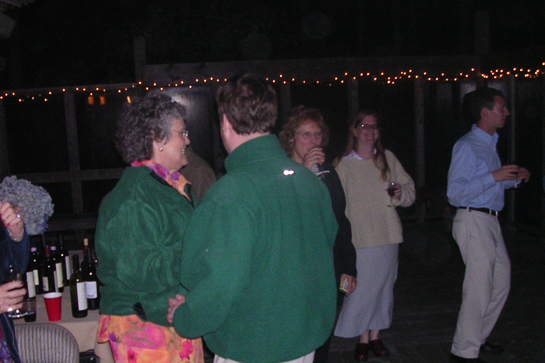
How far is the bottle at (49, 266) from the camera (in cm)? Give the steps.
Edges: (46, 245), (50, 292)
True span: about 26.4 cm
Span in pixels = sqrt((50 - 46)^2 + (292 - 245)^2) = 47 px
Focal length: about 680 px
Depth = focal length * true span / span in pixels = 680 * 26.4 / 47 = 382.0 cm
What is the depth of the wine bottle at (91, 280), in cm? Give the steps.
Edges: (84, 242), (96, 309)
True span: about 33.8 cm
Span in pixels = sqrt((96 - 84)^2 + (309 - 242)^2) = 68 px
Depth = focal length * true span / span in pixels = 680 * 33.8 / 68 = 338.0 cm
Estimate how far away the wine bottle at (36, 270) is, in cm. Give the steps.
Edges: (35, 247), (36, 294)
True span: about 27.7 cm
Span in pixels = sqrt((36 - 35)^2 + (294 - 247)^2) = 47 px
Depth = focal length * true span / span in pixels = 680 * 27.7 / 47 = 400.8 cm
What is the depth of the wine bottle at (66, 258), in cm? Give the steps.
Edges: (59, 233), (68, 284)
True span: about 30.9 cm
Span in pixels = sqrt((68 - 59)^2 + (284 - 233)^2) = 52 px
Depth = focal length * true span / span in pixels = 680 * 30.9 / 52 = 404.1 cm
